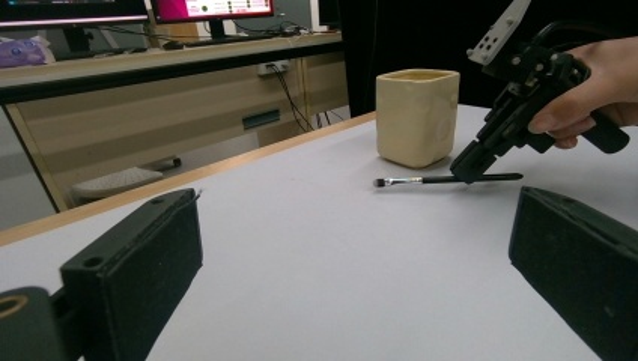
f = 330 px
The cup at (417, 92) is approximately 3.7 in in width.
